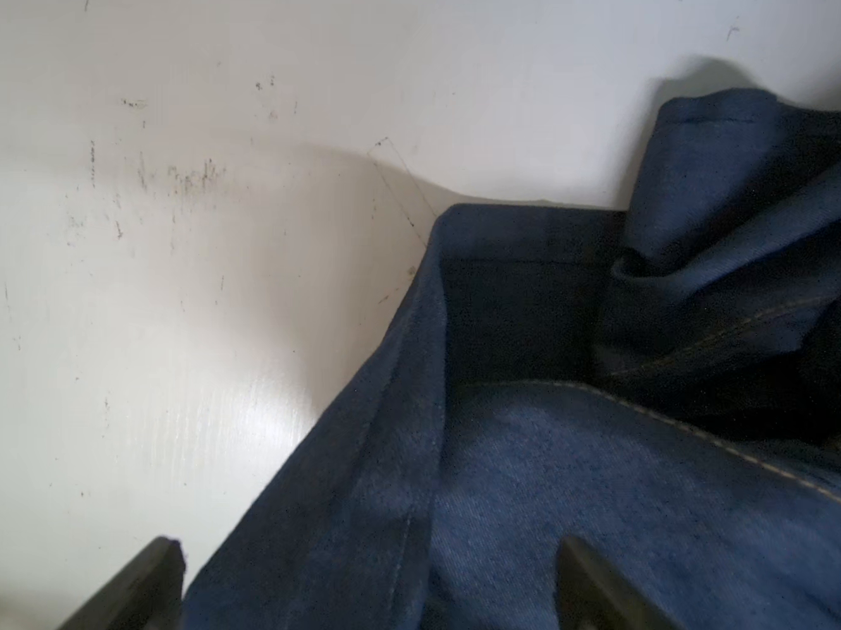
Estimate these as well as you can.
Where does the trousers at pixel x=685, y=378 sit laterally compared with the fingertips?
Options: right 14.1 centimetres | left 14.1 centimetres
right 14.1 centimetres
Give the depth of the trousers at pixel x=685, y=378 relative to the camera.
Options: 52.4 centimetres | 31.3 centimetres | 11.2 centimetres | 18.8 centimetres
18.8 centimetres
